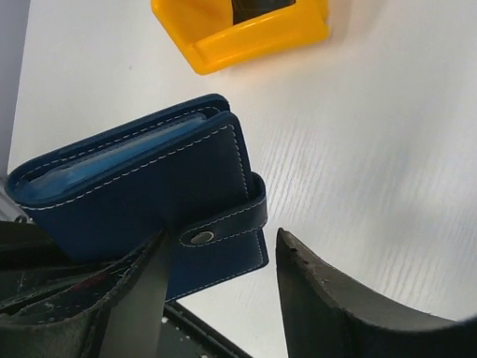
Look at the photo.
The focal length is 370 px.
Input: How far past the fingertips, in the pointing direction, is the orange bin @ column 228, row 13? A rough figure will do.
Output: 0.25 meters
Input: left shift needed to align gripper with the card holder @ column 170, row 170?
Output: yes
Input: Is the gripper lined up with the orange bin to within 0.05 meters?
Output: yes
